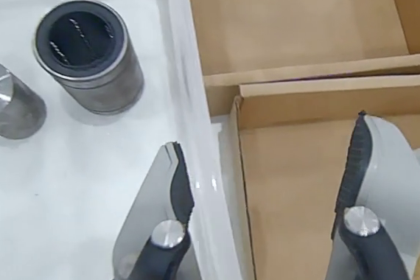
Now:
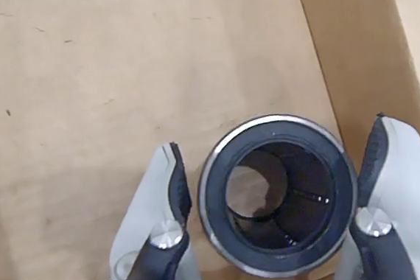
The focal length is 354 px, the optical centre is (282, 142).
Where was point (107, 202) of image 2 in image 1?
[272, 21]
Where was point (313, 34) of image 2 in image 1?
out of view
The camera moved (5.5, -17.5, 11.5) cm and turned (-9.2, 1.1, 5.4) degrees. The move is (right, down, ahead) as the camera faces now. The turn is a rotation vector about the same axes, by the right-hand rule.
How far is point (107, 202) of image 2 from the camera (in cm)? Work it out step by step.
Match in image 1: (272, 21)
Lens distortion: small
Without the rotation = (272, 21) rotated by (9.2, -1.1, -5.4) degrees = (249, -45)
Parallax in y = -45 - 202 = -247 px
Pixels from centre = -45 - 142 = -187 px
Depth = (focal length × move down - pixels from centre × move ahead) / parallax = (354 × (-17.5) - (-187) × 11.5) / (-247) = (-6195 - (-2150.5)) / (-247) = -4044.5 / (-247) = 16.4 cm
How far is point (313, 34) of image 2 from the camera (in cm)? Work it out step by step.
Match in image 1: out of view, so can't triangulate
Depth by eye ≈ 18.7 cm
